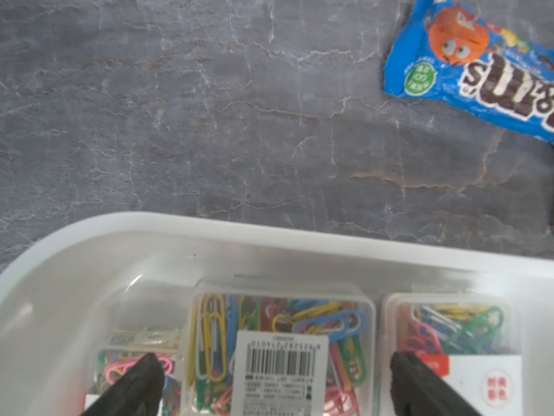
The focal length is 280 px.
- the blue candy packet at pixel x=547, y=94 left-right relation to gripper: right
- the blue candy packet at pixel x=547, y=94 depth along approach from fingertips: 9 centimeters
